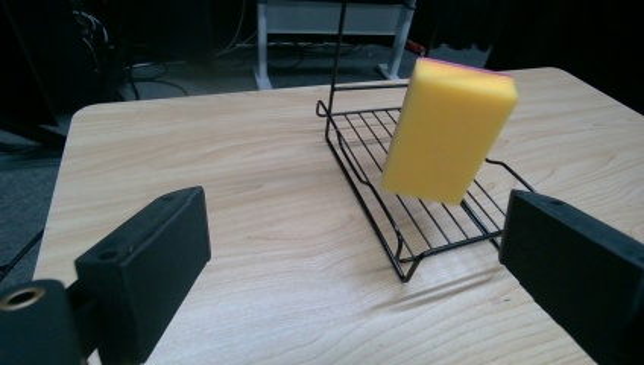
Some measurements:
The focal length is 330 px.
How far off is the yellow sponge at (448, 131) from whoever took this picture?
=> 23.7 cm.
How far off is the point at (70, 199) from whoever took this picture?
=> 28.9 cm.
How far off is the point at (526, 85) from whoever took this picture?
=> 55.4 cm.
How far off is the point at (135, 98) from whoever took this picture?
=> 148.4 cm.
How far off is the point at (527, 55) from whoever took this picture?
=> 117.6 cm.
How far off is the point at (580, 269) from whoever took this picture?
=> 7.0 cm.
